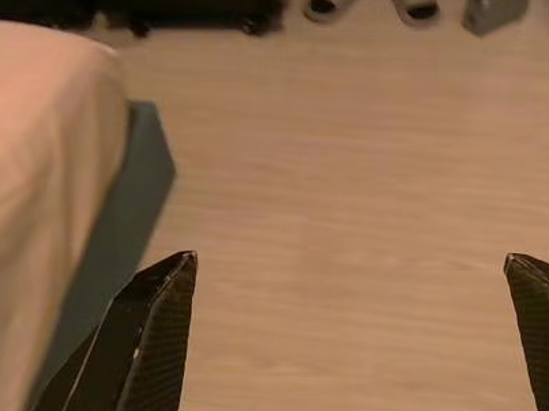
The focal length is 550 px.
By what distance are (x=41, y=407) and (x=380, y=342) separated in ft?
2.946

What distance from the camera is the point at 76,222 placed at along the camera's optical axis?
78.1 centimetres

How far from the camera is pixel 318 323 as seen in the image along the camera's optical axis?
95.7cm

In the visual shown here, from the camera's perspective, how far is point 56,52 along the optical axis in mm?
847

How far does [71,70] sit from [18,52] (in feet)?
0.328

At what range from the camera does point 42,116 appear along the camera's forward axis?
0.753 meters

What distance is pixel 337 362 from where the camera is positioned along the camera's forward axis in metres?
0.907

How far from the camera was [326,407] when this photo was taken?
86.1 cm

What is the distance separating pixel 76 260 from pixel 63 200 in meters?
0.085

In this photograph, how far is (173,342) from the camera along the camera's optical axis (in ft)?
0.316

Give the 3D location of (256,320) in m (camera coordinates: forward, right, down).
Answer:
(0.969, -0.029, 0.198)

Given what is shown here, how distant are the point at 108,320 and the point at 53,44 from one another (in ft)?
2.871

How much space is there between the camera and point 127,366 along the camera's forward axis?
0.078 meters

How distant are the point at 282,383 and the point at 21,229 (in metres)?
0.456

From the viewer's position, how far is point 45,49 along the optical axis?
856 millimetres

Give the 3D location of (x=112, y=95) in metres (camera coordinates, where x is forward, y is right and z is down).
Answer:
(0.886, -0.251, -0.171)

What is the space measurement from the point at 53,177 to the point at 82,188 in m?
0.063

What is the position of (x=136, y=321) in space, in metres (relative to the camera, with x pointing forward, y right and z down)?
(0.086, -0.021, 0.018)
